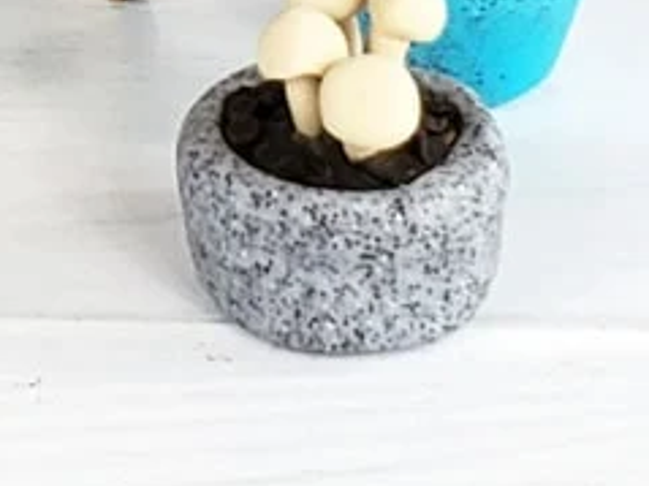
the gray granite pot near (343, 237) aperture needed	0.8in
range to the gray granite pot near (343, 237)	14.3in
